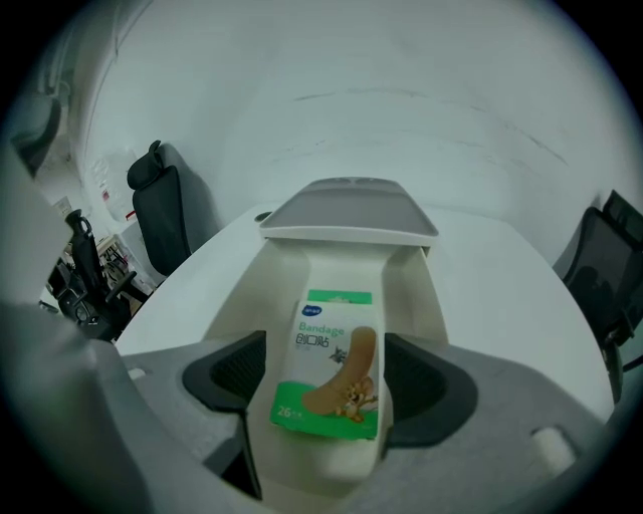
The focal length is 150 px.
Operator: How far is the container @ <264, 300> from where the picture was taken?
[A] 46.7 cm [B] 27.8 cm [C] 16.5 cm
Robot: C
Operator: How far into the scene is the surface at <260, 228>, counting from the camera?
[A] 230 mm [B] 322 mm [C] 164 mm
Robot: C
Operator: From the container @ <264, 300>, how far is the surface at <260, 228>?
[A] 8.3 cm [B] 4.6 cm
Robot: A
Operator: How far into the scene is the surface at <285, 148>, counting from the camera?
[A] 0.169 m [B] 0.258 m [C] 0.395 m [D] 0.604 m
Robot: C
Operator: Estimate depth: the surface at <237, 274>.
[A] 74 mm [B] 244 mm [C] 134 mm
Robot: B
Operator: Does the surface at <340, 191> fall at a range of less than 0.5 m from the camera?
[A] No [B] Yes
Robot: B
